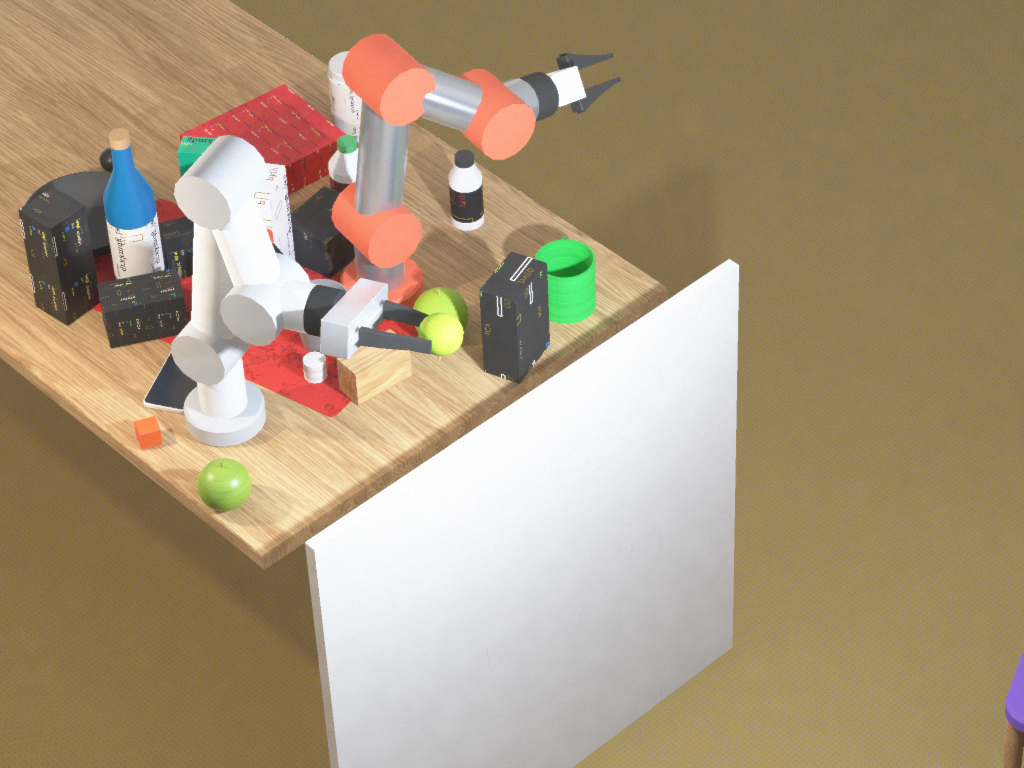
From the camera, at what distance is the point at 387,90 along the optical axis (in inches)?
178.79

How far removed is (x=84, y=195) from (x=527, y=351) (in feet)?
2.657

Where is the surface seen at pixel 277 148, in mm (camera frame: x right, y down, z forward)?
(-370, -372, 5032)

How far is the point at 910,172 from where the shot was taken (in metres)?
6.143

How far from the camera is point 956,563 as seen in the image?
538.3cm

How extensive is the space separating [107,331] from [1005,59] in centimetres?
234.3

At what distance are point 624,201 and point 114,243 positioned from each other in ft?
5.111

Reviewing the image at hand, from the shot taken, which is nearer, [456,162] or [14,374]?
[456,162]

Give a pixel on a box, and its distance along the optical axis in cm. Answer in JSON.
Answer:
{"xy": [515, 317], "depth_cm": 461.1}

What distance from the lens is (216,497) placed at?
14.714 ft

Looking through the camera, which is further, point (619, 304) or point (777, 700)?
point (777, 700)

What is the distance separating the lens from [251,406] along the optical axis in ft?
15.207

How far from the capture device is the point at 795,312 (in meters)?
5.860

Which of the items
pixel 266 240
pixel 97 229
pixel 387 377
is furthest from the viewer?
pixel 97 229

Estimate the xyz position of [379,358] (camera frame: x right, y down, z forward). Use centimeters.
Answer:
(-19.4, -3.7, 465.9)

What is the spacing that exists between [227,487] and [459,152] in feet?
2.381

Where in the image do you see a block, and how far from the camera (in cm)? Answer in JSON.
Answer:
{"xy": [148, 432], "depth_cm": 460.8}

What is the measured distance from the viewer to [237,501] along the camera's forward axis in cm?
449.6

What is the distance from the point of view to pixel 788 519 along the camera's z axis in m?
5.473
